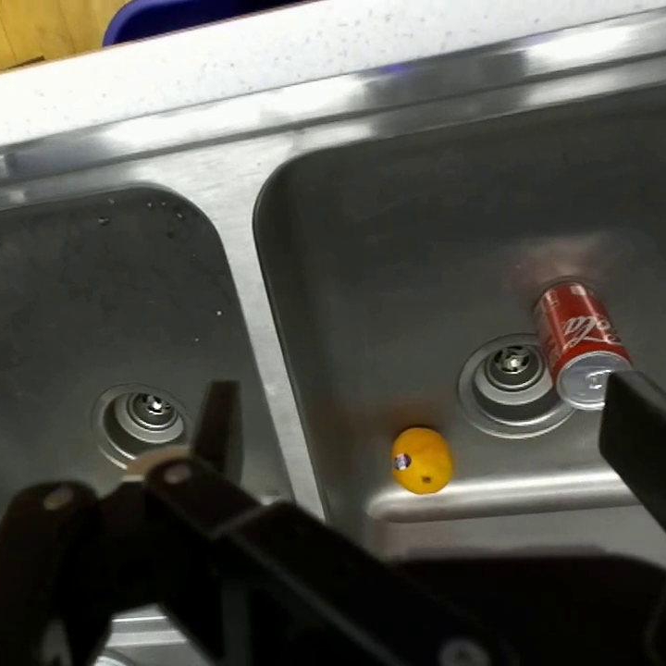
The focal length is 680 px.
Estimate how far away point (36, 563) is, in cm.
9.3
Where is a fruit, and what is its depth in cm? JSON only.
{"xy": [423, 463], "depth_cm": 61.6}
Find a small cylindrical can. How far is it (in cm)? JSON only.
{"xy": [583, 348], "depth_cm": 49.3}
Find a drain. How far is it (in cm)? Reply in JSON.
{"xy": [513, 405], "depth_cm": 66.5}
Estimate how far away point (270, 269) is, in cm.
46.7
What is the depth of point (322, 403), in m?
0.578
